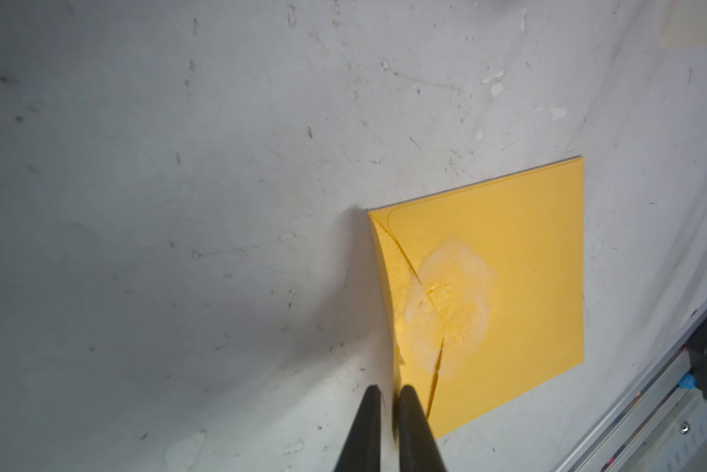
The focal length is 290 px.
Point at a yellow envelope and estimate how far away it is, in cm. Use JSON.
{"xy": [481, 248], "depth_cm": 12.7}
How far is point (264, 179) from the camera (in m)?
0.092
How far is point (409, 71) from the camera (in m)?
0.102
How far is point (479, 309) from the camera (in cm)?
13.2
